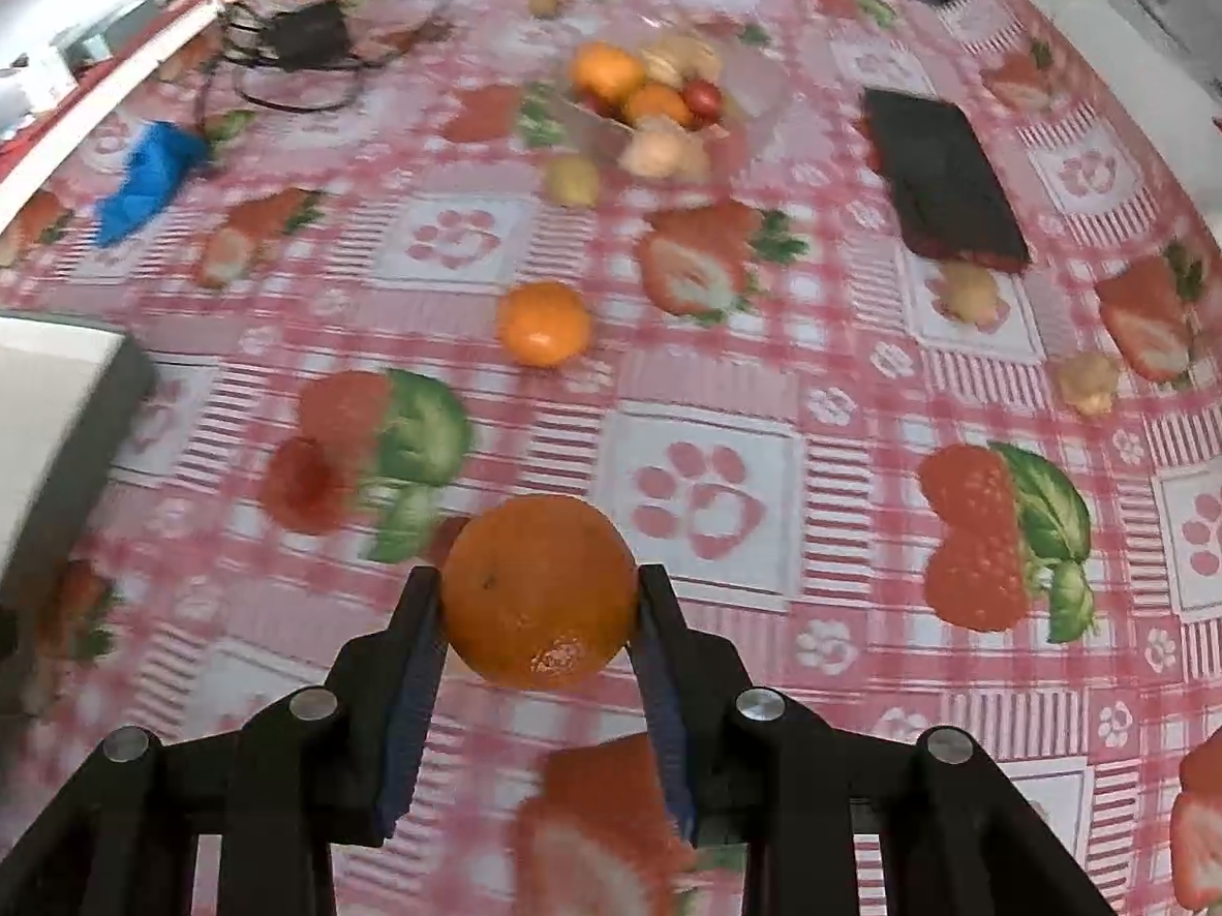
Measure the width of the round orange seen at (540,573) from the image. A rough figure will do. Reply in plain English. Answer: The width across the round orange seen at (540,573) works out to 34 mm.
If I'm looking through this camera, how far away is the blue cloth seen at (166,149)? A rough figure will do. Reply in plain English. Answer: The distance between the lens and the blue cloth seen at (166,149) is 368 mm.
